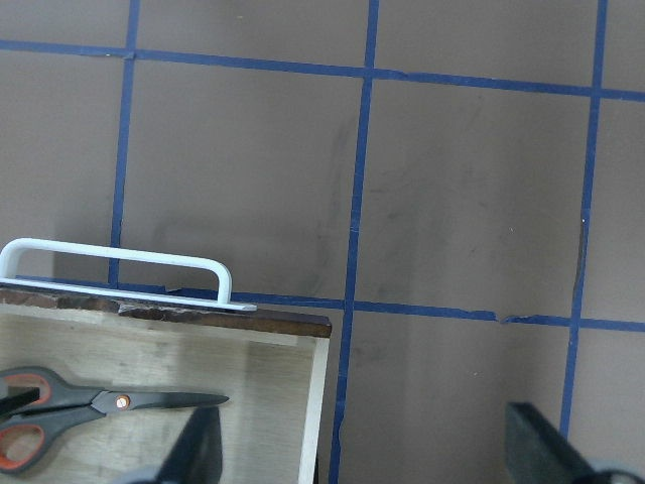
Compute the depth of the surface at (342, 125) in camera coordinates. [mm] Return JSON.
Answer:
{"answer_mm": 481}
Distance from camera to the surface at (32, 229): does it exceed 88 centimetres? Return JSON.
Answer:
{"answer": false}
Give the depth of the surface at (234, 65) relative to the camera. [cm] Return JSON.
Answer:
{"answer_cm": 47.7}
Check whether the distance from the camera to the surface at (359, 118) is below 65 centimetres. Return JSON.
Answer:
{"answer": true}
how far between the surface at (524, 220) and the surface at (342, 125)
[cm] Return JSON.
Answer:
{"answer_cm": 21.4}
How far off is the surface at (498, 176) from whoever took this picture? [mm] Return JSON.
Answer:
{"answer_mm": 485}
